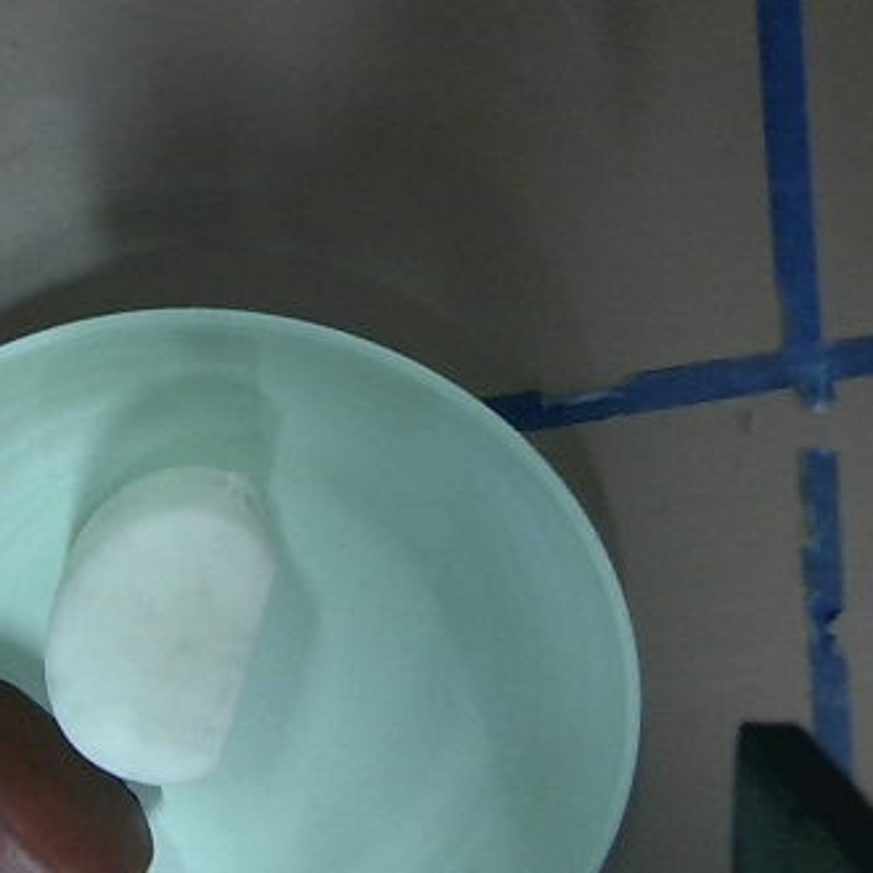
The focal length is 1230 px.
- Quick one: is the plate located at (461, 615) leftward of the tool tip? Answer yes or no.
- No.
- In the direction the gripper is pointing, how far off is the brown bun located at (25, 837)? Answer in centimeters.
- 9.6 cm.
- What is the distance between the camera and the white bun located at (165, 625)? Answer in centimeters.
- 25.3 cm.
